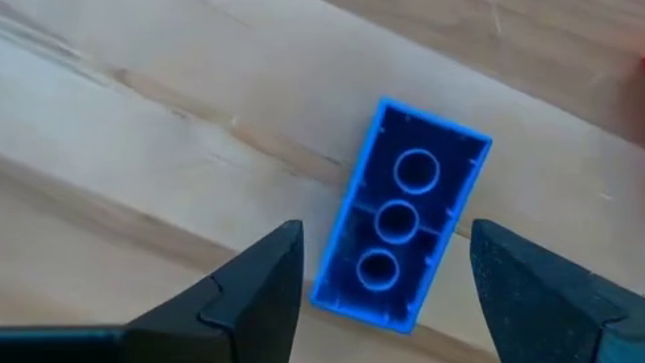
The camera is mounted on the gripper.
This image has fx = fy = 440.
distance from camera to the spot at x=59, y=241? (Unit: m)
0.160 meters
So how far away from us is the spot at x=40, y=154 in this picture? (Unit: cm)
15.2 centimeters
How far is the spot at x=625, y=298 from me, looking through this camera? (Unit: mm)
64 millimeters
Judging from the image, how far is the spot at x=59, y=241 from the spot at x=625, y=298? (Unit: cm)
16.9 centimeters
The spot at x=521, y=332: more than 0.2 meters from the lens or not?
No
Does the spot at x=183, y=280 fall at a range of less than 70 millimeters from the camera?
No
